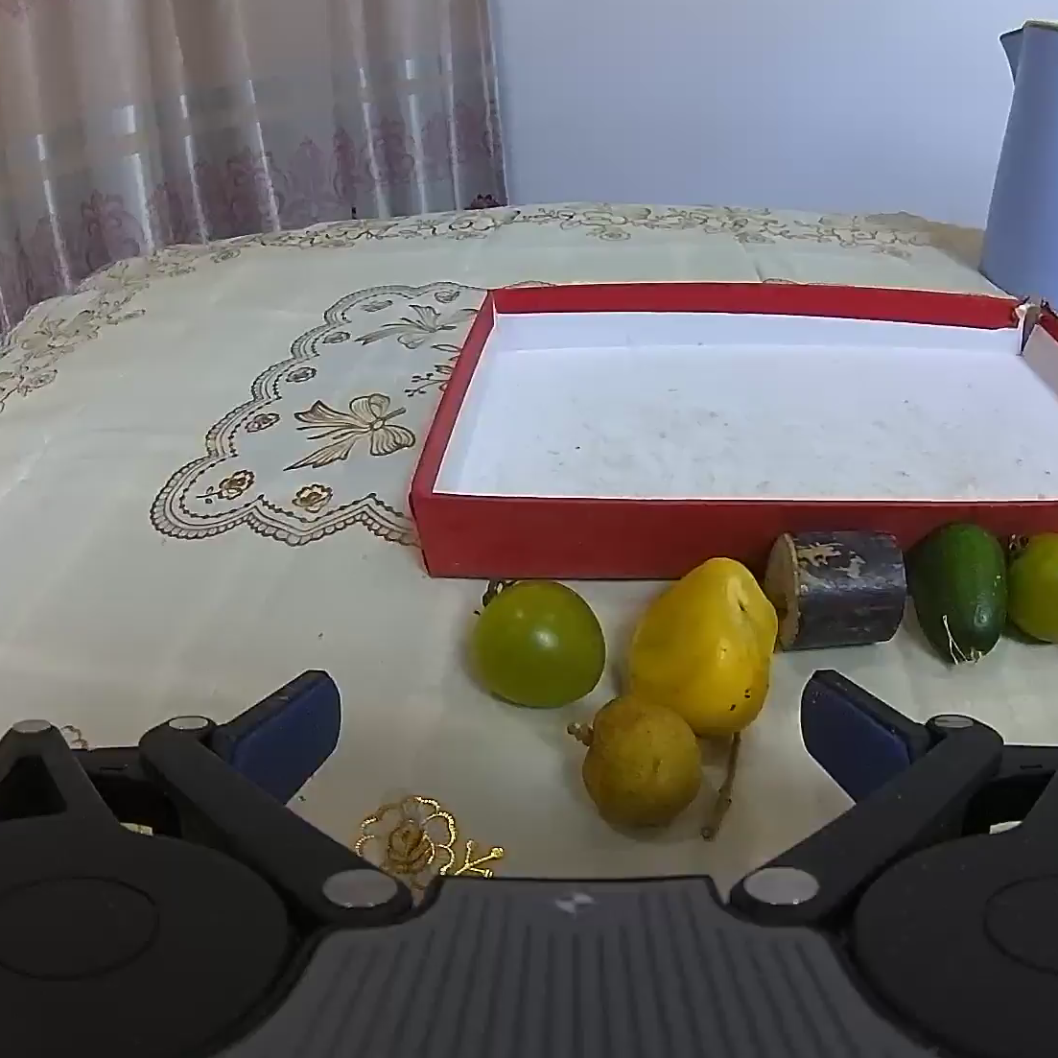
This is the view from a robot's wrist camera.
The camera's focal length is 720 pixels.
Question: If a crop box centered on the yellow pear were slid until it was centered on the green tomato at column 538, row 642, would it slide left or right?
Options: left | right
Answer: left

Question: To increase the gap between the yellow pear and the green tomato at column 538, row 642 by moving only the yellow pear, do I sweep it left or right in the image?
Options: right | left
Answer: right

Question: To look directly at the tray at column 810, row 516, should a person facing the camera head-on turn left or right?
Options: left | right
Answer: left

